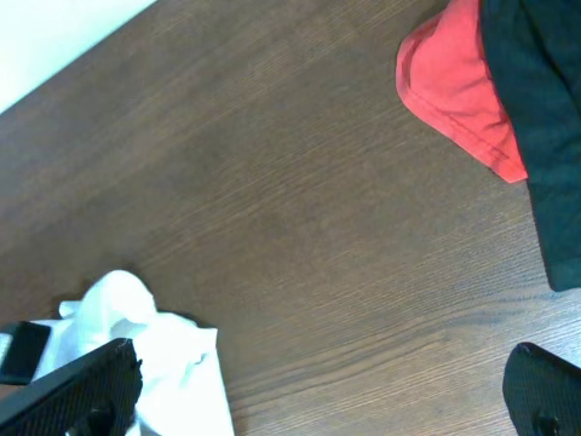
How much more must the gripper move forward for its fingers to be level with the red garment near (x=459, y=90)? (Unit: millimetres) Format: JSON Answer: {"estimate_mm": 271}
The red garment — how much sideways and how much up or down to line up? (Unit: millimetres) Format: JSON Count left and down as positive. Answer: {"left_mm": -113, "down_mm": -31}
